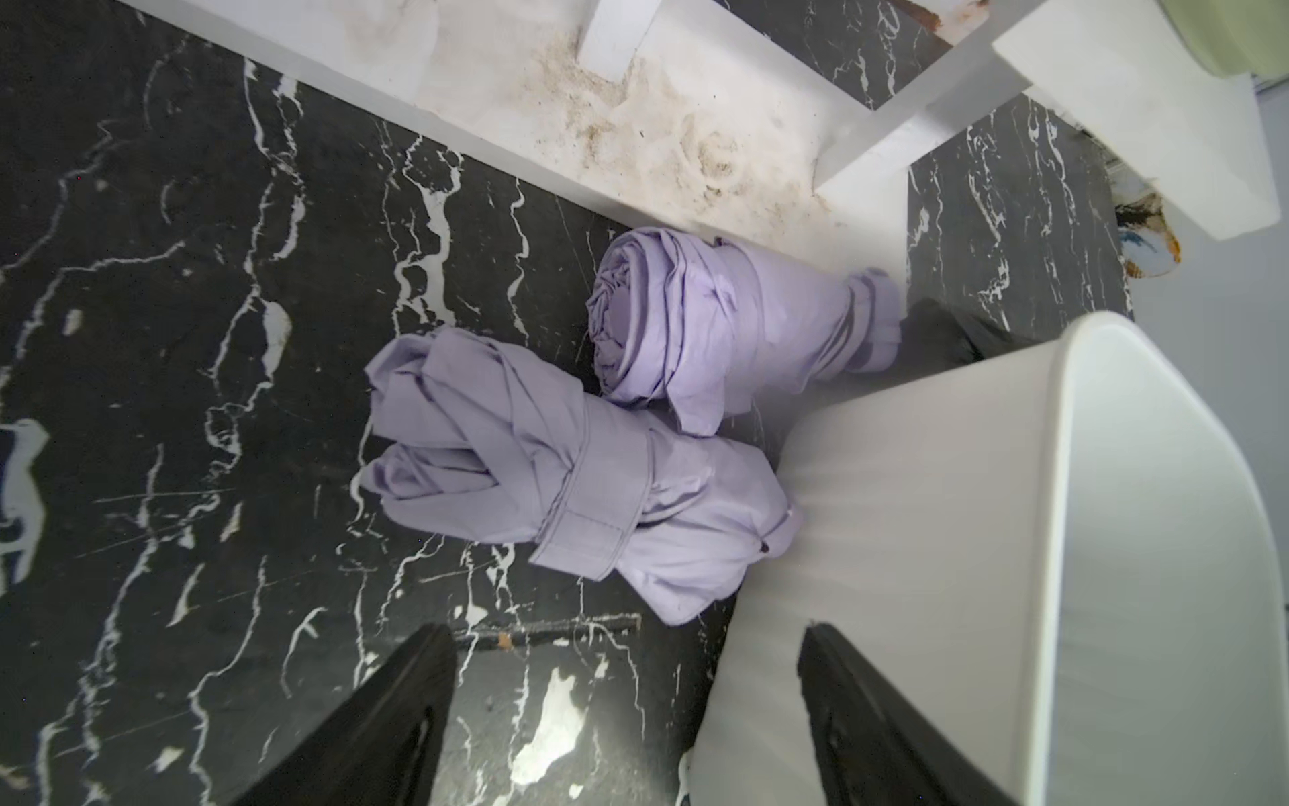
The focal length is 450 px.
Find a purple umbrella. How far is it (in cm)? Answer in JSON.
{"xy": [517, 460], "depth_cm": 14.3}
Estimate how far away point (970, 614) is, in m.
0.118
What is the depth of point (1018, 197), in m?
0.416
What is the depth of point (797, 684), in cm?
15.9
